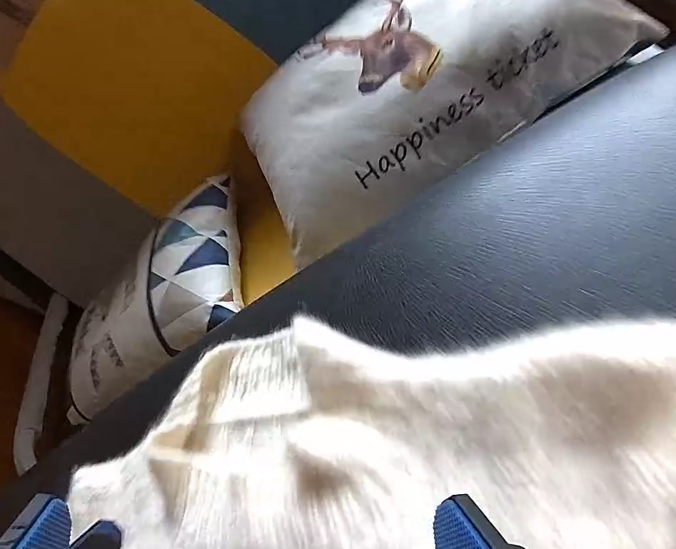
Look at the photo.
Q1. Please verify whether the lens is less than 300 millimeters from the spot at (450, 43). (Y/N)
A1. N

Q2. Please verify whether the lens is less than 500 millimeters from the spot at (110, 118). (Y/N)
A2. N

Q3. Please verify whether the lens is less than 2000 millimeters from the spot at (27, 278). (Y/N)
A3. Y

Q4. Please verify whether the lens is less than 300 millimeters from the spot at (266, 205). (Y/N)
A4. N

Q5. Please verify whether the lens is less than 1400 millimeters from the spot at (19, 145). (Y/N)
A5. Y

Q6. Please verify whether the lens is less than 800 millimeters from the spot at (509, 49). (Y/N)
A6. Y

